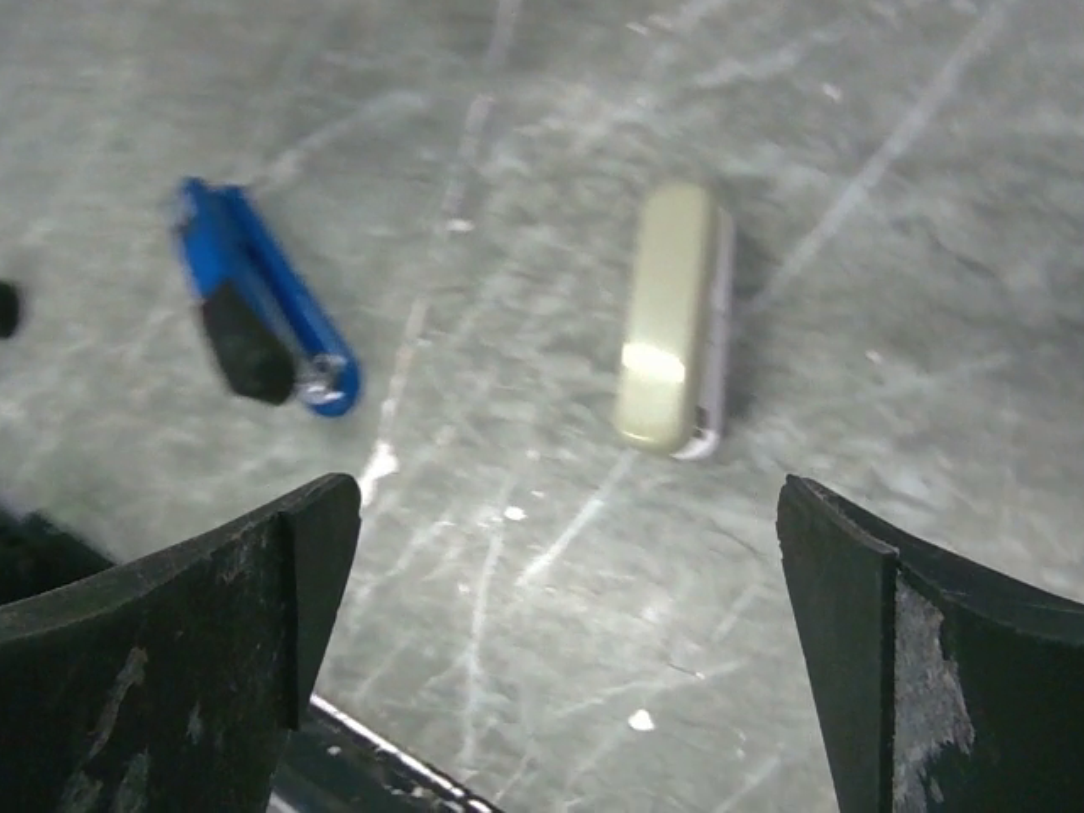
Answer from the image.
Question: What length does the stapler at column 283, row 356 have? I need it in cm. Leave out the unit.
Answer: 13.8

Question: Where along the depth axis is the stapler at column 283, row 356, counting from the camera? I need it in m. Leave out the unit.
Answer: 0.342

